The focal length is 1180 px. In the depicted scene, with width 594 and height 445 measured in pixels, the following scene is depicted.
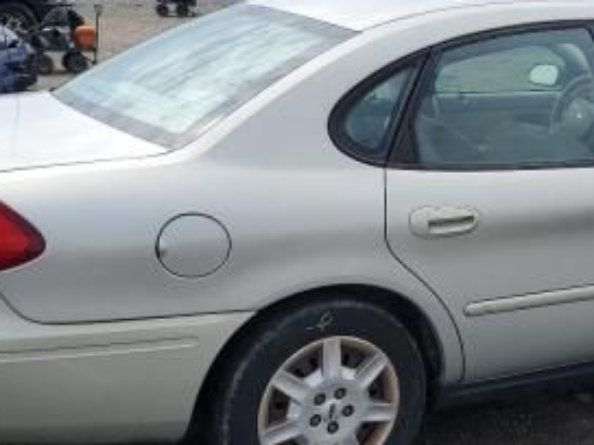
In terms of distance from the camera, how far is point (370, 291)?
3455 mm

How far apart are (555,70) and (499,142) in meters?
0.41

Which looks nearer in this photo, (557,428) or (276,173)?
(276,173)

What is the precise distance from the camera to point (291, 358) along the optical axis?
3.35 meters

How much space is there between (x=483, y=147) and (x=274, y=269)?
2.75 ft

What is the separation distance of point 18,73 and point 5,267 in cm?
934

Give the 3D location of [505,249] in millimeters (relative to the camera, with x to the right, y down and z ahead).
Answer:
(640, 83, 3570)

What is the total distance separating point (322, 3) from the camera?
4065mm

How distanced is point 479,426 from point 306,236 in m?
1.27

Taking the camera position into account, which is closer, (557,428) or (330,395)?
(330,395)

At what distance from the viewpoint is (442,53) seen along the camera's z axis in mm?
3651

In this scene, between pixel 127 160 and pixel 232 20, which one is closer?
pixel 127 160

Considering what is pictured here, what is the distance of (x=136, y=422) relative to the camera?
3.25 m

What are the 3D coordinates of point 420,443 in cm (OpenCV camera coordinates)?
(43, 77, 403)

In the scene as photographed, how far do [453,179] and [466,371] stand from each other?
61cm

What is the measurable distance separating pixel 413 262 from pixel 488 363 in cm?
46

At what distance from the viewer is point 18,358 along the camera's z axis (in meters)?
3.10

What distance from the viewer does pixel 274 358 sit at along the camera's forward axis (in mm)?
3320

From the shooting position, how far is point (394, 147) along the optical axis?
3.50 meters

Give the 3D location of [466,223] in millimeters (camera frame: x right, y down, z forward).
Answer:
(508, 3, 3500)

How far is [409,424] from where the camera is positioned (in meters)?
3.57
